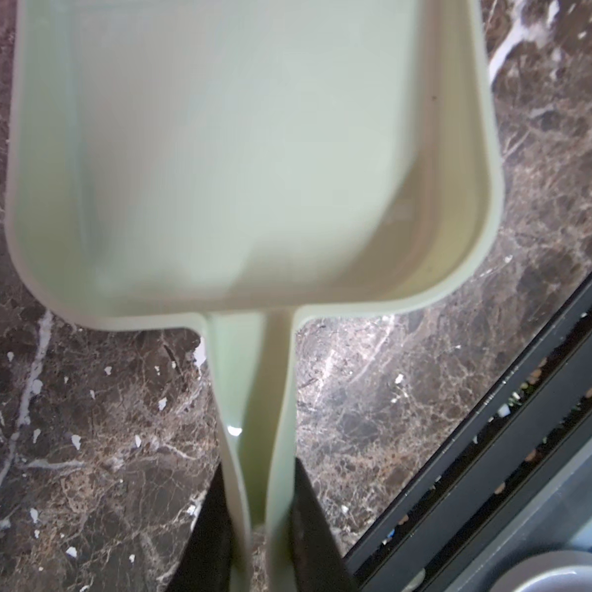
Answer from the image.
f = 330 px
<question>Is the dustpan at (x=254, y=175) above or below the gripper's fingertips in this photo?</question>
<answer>above</answer>
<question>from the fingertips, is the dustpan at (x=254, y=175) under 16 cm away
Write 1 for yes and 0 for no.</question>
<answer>1</answer>
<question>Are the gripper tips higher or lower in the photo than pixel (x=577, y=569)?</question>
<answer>higher</answer>
